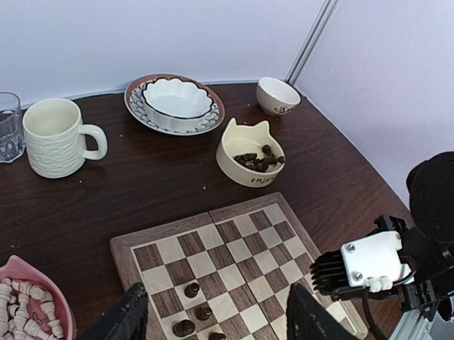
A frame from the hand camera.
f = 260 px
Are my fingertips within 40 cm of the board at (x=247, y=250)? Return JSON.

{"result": true}

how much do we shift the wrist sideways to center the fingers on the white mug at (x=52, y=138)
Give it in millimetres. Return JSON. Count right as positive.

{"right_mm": -221}

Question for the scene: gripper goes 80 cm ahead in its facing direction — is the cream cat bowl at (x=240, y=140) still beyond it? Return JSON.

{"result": false}

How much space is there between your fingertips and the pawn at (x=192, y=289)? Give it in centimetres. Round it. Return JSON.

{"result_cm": 21}

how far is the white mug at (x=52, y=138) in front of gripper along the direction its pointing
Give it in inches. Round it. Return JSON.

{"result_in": 9}

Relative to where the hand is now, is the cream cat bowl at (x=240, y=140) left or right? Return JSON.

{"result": "right"}

